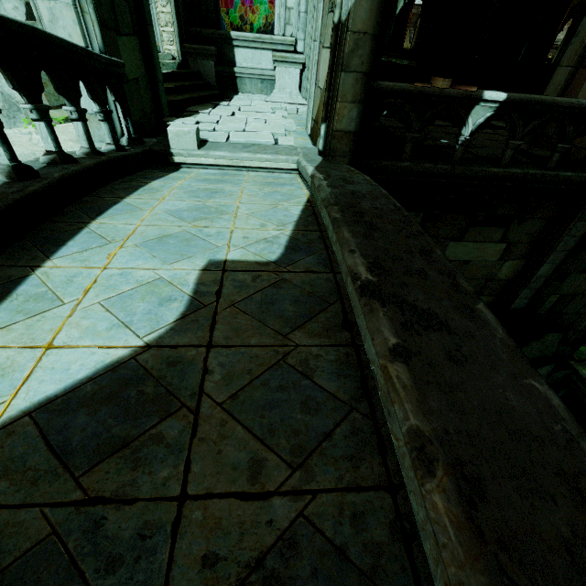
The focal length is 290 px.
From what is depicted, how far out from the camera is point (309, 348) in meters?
1.84

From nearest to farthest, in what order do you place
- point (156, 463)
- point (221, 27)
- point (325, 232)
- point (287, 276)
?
point (156, 463) → point (287, 276) → point (325, 232) → point (221, 27)

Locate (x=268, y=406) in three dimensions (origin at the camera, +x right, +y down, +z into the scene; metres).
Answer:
(-0.13, 0.60, 1.54)

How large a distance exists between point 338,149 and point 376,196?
9.01 ft

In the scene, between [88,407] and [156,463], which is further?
[88,407]

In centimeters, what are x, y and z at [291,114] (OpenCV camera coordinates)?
(-4, -526, 866)

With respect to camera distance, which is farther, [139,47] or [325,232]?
[139,47]

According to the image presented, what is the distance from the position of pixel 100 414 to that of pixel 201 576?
2.77 ft

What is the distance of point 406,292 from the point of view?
1.82 meters

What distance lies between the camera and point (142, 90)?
19.2ft

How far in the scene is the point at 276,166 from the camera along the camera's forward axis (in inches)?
213

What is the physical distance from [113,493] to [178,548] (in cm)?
36

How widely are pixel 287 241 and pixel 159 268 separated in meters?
1.17

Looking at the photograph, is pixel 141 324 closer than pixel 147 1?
Yes

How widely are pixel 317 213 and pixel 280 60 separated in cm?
797

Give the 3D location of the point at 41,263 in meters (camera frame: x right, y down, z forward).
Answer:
(-1.95, -0.23, 2.28)

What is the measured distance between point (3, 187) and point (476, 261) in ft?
28.9

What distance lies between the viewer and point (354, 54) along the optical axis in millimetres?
4461

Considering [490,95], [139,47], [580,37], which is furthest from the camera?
[580,37]

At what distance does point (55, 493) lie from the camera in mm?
1200

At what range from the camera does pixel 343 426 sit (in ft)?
4.90

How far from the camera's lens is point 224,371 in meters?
1.67

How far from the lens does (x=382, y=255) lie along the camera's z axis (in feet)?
6.95
